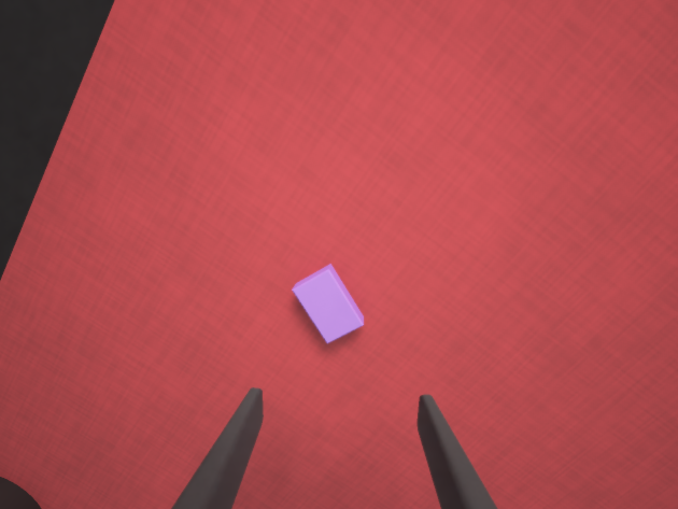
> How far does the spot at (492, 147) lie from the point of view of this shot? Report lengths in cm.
14.3 cm
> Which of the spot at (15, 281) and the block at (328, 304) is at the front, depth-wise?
the block at (328, 304)
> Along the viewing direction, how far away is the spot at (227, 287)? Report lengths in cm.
16.9 cm
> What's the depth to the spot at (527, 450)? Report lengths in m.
0.180 m
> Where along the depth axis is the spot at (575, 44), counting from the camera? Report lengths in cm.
13.2 cm
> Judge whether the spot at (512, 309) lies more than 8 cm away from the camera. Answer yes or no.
yes
